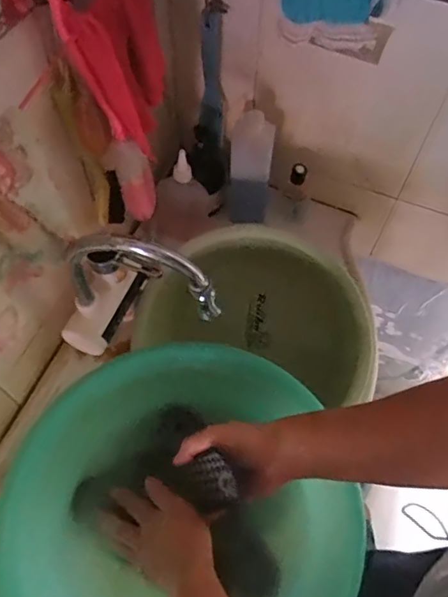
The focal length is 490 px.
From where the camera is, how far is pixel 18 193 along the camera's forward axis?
16.22 inches

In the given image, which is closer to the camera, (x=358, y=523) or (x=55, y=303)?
(x=358, y=523)

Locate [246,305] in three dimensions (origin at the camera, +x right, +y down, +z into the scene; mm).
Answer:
(37, 12, 802)

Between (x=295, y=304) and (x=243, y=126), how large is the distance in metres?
0.279

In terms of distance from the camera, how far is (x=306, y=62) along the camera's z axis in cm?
62.0

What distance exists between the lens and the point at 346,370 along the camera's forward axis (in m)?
0.784

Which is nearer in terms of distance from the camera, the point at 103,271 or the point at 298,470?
the point at 298,470

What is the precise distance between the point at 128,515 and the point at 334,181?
0.567m

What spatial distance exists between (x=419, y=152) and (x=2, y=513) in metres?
0.671

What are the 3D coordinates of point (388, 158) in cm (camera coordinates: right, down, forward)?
(24.5, -20.8, 70.9)

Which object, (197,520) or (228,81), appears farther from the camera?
(228,81)

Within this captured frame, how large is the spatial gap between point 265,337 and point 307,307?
0.088m

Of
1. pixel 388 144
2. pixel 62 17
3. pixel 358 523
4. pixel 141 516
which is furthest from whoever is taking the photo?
pixel 388 144

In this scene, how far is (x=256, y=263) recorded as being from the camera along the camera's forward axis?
29.37 inches

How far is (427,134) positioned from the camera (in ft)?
2.103

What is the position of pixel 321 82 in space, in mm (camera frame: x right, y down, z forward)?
(131, -289, 640)

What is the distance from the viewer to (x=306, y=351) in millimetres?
789

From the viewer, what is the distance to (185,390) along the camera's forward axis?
0.596m

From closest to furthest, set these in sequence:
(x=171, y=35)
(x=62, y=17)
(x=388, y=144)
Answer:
(x=62, y=17), (x=171, y=35), (x=388, y=144)

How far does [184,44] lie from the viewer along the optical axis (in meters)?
0.638

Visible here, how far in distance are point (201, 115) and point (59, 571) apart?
1.943 ft

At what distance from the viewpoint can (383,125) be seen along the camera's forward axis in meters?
0.660

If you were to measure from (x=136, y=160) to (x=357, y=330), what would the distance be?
0.423 metres
